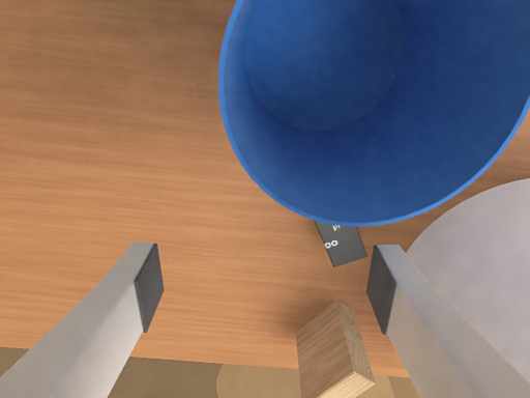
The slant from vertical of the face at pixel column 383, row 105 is 2°.
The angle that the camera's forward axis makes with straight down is 28°.
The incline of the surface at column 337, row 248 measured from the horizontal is 0°.
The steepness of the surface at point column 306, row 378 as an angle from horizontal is 90°.
